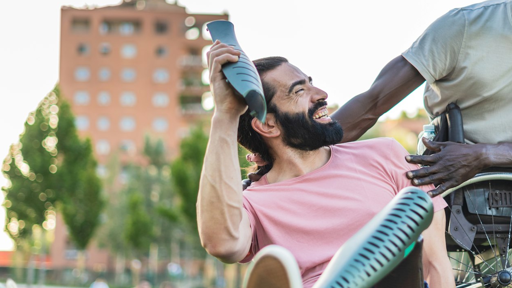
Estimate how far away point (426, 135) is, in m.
3.756
